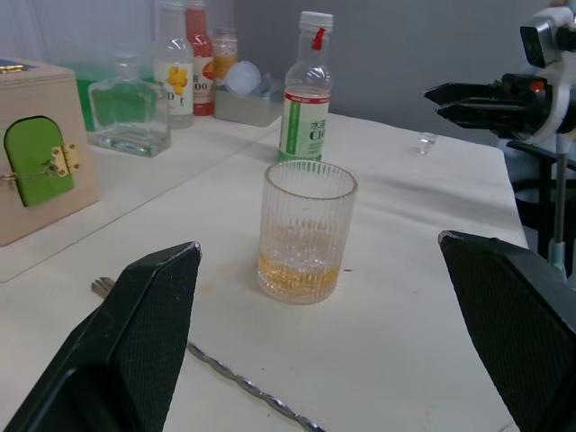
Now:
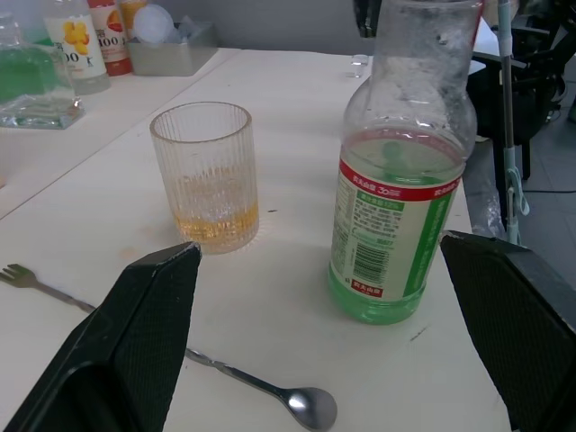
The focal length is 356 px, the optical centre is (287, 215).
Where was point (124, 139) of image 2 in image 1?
[205, 175]
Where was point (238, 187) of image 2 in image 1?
[332, 244]
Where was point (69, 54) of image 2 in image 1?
[167, 93]
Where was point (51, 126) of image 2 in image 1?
[140, 152]
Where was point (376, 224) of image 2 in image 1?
hidden
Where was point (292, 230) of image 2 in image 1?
[366, 294]
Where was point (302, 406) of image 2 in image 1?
out of view
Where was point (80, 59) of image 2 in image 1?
[175, 98]
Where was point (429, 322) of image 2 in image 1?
hidden
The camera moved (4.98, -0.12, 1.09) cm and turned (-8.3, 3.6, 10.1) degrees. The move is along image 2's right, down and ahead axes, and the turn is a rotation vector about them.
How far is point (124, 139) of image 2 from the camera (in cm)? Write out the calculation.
In image 1: (205, 175)
Lens distortion: small
Corrected for the turn = (205, 175) rotated by (8.3, -3.6, -10.1) degrees = (168, 138)
Disparity in x = 168 - 124 = 44 px
Pixels from centre = 168 - 287 = -119 px
Depth = (focal length * move right - pixels from centre * move ahead) / disparity = (356 * 4.98 - (-119) * 1.09) / 44 = (1772.88 - (-129.71)) / 44 = 1902.59 / 44 = 43.2 cm
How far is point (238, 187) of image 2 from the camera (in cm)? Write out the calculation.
In image 1: (332, 244)
Lens distortion: small
Corrected for the turn = (332, 244) rotated by (8.3, -3.6, -10.1) degrees = (309, 186)
Disparity in x = 309 - 238 = 71 px
Pixels from centre = 309 - 287 = 22 px
Depth = (focal length * move right - pixels from centre * move ahead) / disparity = (356 * 4.98 - 22 * 1.09) / 71 = (1772.88 - 23.98) / 71 = 1748.9 / 71 = 24.6 cm
